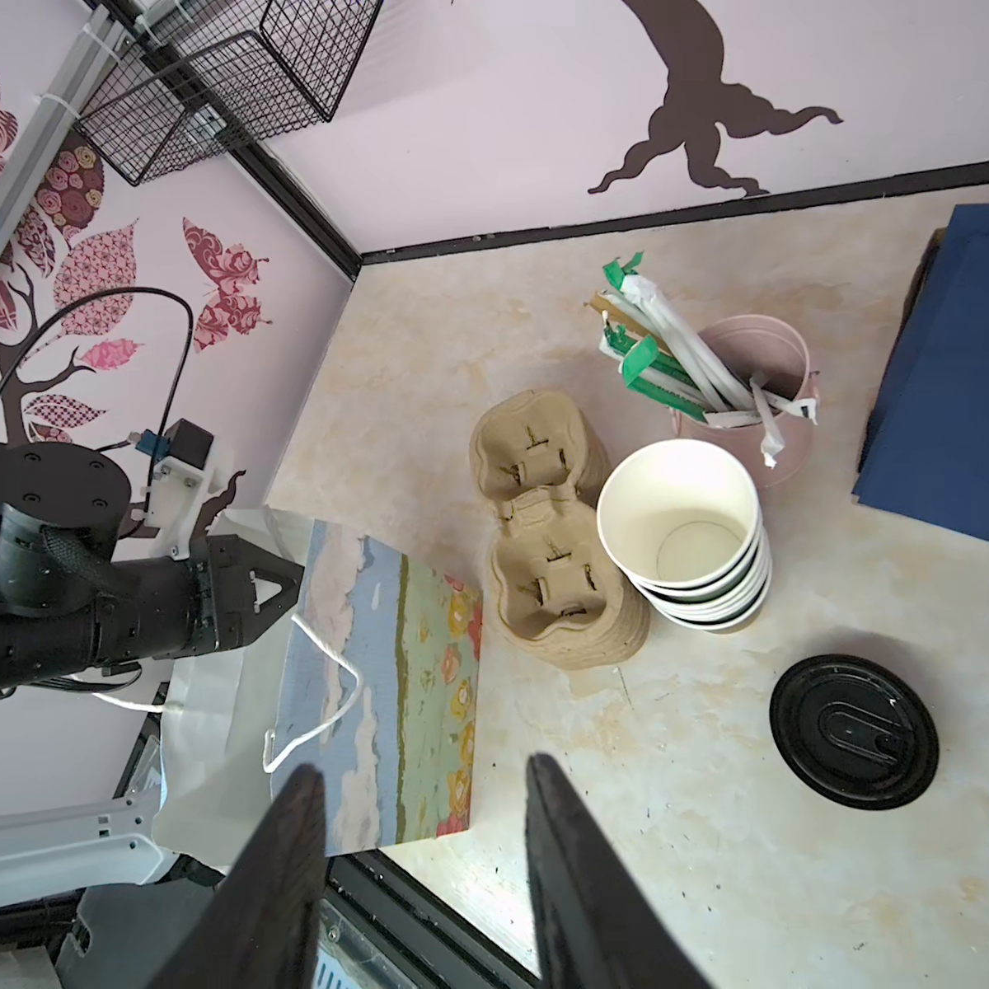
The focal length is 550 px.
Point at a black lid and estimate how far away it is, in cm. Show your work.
Location: (852, 723)
Edges: (815, 790), (892, 674)
Size in pixels = √((892 − 815)² + (790 − 674)²) = 139 px
True size ≈ 8.8 cm
Depth = focal length × true size ÷ size in pixels = 550 × 8.8 ÷ 139 = 34.8 cm
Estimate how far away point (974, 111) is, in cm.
48.6
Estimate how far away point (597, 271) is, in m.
0.680
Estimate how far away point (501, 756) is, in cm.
52.8
